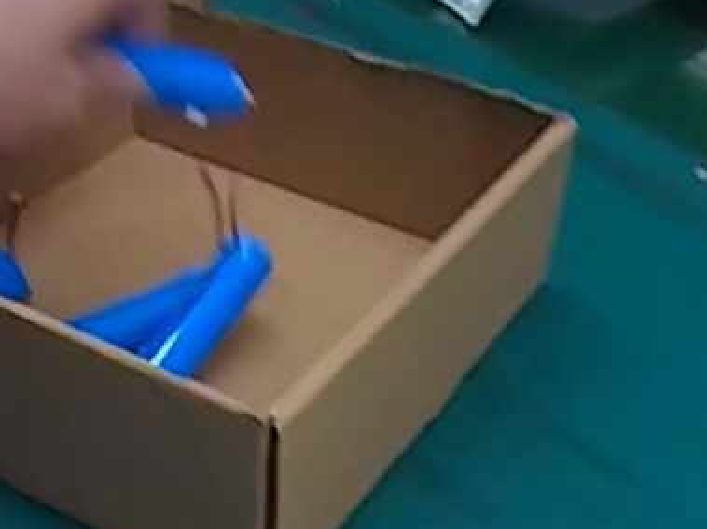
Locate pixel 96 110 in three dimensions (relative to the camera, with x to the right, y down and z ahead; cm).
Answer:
(-8.5, -5.1, 42.3)

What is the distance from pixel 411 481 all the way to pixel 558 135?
13.0 cm

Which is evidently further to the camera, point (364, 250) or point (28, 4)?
point (364, 250)

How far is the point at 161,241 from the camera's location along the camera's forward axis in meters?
0.52

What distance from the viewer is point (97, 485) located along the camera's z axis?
360 mm

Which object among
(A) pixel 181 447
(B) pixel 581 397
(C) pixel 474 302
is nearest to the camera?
(A) pixel 181 447

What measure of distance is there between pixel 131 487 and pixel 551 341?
7.34 inches

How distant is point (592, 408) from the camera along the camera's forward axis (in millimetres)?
463

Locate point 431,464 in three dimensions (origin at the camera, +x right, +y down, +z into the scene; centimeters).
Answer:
(2.4, 6.2, 39.5)

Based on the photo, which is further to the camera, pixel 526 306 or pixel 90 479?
pixel 526 306

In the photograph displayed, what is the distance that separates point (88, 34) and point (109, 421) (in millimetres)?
122

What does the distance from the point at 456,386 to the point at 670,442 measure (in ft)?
0.31

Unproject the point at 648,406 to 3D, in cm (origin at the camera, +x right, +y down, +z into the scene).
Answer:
(11.1, 5.4, 48.3)

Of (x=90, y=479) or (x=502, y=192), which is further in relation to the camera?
(x=502, y=192)

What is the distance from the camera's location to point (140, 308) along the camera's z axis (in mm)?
433

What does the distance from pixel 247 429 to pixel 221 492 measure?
27mm

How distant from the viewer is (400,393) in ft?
1.32

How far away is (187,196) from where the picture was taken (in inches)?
20.38

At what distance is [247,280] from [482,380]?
87 mm

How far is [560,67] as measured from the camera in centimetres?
72.4

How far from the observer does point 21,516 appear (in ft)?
1.23

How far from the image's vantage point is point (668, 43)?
2.442 ft

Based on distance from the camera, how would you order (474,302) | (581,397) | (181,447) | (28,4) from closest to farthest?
(181,447)
(28,4)
(474,302)
(581,397)
